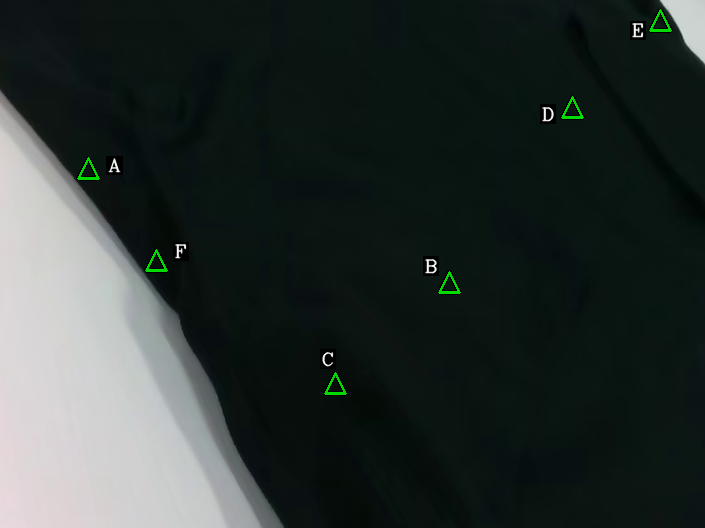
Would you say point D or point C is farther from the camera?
That's point D.
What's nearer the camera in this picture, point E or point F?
Point F is closest.
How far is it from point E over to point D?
Roughly 6.4 inches in a straight line.
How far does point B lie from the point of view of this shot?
Close to 11.5 inches.
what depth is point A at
I'd estimate 10.3 inches.
